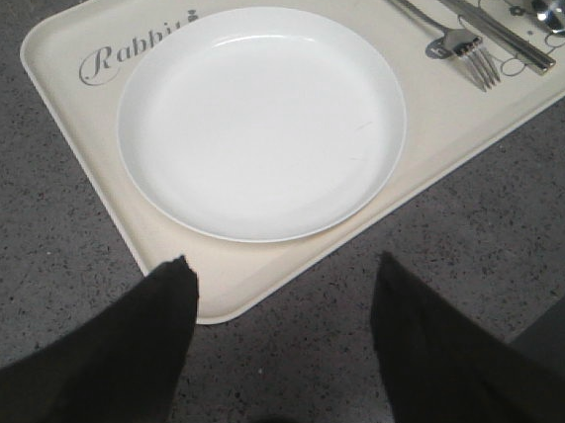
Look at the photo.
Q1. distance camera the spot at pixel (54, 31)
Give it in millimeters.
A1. 359 millimetres or so.

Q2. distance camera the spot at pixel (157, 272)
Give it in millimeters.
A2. 107 millimetres or so.

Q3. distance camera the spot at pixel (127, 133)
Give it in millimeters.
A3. 306 millimetres or so.

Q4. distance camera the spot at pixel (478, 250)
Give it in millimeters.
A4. 284 millimetres or so.

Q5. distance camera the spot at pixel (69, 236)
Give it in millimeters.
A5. 294 millimetres or so.

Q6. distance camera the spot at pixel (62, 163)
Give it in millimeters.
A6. 317 millimetres or so.

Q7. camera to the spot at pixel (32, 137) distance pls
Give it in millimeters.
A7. Close to 326 millimetres.

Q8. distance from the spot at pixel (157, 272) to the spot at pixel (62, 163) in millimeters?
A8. I get 243 millimetres.

